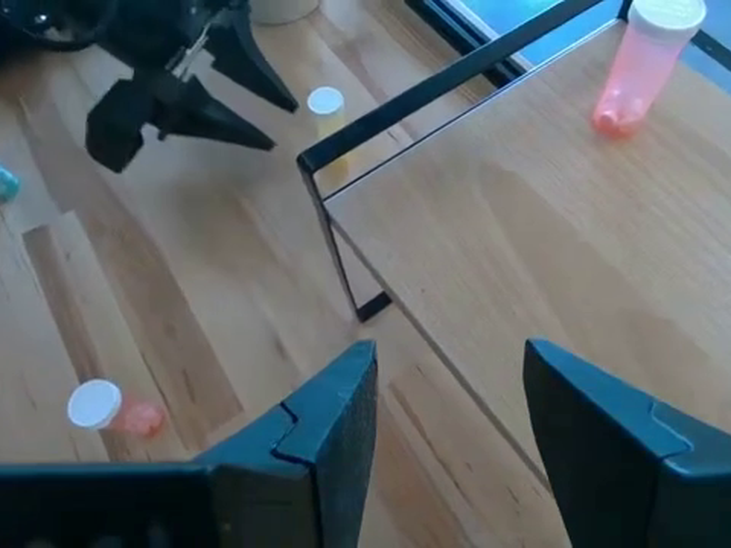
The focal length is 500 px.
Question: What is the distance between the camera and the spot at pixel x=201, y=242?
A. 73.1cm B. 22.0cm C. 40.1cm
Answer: C. 40.1cm

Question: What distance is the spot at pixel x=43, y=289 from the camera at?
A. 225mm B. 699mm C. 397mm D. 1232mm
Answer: C. 397mm

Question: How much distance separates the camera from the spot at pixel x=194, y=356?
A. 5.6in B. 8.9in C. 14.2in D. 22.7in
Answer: C. 14.2in

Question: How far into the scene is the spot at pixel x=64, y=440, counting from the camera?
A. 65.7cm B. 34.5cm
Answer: B. 34.5cm

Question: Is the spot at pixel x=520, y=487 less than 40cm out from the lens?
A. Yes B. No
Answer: A. Yes

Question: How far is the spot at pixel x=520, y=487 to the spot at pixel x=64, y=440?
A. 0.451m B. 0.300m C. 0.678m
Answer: B. 0.300m

